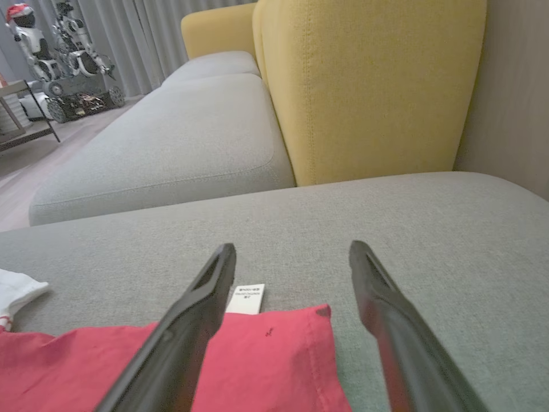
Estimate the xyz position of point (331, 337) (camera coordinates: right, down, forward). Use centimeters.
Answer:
(3.5, 8.1, 16.5)

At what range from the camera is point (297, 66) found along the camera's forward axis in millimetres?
454

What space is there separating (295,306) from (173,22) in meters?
3.706

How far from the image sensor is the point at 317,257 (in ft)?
0.863

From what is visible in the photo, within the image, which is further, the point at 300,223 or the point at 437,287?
the point at 300,223

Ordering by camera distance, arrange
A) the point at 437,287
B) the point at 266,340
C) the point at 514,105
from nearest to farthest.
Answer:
the point at 266,340
the point at 437,287
the point at 514,105

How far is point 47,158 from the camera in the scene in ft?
6.314

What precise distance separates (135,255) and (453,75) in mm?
519

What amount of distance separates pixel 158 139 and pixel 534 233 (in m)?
0.700

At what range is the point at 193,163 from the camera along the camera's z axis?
58.6 centimetres

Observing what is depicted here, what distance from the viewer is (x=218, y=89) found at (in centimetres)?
109.6

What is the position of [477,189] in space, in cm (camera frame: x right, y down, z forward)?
(26.2, -2.2, 34.9)

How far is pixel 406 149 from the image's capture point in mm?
501

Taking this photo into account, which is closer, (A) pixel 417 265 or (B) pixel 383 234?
(A) pixel 417 265

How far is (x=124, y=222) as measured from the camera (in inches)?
15.12

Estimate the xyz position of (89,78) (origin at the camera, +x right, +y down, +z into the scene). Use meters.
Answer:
(-1.805, -1.247, 2.898)

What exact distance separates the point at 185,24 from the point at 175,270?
9.153ft

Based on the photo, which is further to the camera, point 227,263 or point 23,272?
point 23,272

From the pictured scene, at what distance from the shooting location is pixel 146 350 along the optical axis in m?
0.064

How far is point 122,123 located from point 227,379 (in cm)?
89.1

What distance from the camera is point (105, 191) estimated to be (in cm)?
57.0

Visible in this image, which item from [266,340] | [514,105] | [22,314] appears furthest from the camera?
[514,105]

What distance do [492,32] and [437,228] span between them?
36.8 cm
